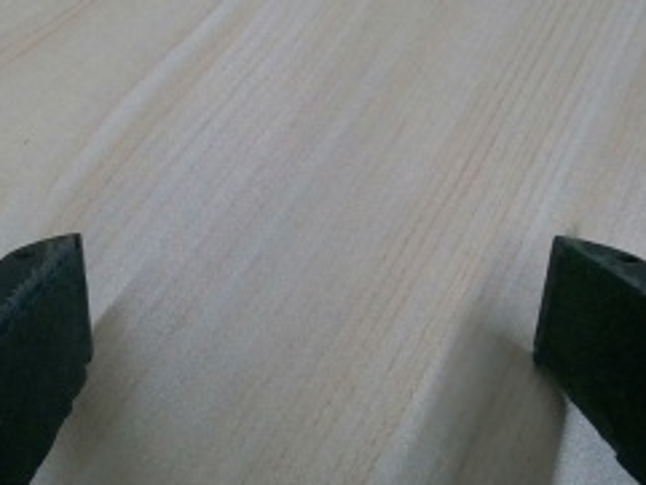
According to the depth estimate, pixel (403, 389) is 0.102 m from the camera.
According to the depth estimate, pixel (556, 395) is 0.105 m from the camera.
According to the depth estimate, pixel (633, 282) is 0.077 m from the camera.
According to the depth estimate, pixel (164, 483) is 0.091 m from the camera.
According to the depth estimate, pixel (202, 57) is 0.134 m from the camera.
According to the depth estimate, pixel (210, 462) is 0.093 m from the camera.
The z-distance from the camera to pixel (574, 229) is 0.121 m.
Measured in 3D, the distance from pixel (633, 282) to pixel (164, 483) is 0.074 m.
